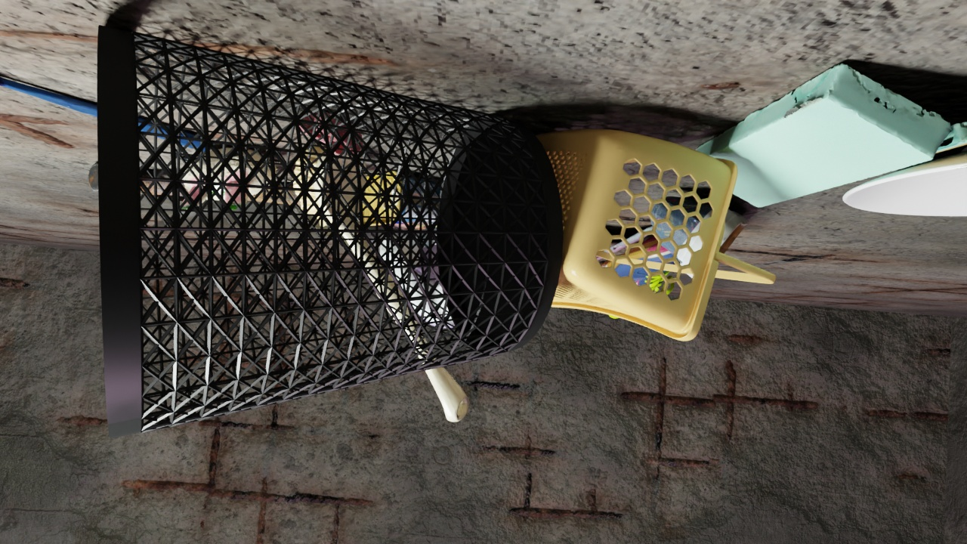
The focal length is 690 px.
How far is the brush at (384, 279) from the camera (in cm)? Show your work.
Edges: (297, 158), (468, 405)
Real size parallel to the image plane ≈ 26.2 cm
Apparent size = √((468 − 297)² + (405 − 158)²) = 300 px
Depth = focal length × real size / apparent size = 690 × 26.2 / 300 = 60.3 cm
